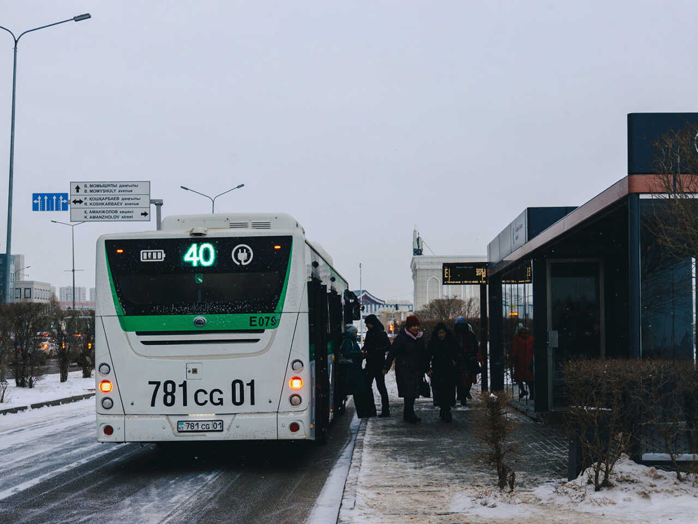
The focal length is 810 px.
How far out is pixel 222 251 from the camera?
9.74 metres

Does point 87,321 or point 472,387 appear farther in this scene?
point 87,321

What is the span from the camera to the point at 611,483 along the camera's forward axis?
7.00 metres

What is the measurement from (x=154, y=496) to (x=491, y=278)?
12.3 m

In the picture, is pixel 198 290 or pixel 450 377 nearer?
pixel 198 290

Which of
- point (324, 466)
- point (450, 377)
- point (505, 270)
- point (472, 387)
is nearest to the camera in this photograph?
point (324, 466)

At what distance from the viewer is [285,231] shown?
32.1 feet

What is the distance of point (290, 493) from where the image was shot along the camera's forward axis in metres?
8.55

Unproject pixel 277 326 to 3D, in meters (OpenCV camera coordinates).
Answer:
(-0.84, 0.76, 9.58)

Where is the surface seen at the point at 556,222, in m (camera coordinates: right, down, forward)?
(2.94, -0.55, 11.44)

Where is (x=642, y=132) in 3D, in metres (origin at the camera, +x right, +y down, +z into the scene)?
(3.11, -1.36, 8.54)

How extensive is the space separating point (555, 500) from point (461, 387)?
30.5 ft

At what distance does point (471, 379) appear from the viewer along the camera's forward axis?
55.6ft

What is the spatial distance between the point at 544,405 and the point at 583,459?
7.24 m

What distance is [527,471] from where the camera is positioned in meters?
8.59

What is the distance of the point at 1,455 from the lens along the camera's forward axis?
36.9 ft

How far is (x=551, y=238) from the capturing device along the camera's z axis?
1164 cm

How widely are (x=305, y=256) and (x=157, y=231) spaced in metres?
1.84

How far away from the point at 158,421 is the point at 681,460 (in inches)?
223

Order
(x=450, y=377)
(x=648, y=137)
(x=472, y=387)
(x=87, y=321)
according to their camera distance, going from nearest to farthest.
(x=648, y=137), (x=450, y=377), (x=472, y=387), (x=87, y=321)

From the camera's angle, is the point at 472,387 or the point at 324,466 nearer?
the point at 324,466

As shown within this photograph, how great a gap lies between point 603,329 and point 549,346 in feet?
3.73

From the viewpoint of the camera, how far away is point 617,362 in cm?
726
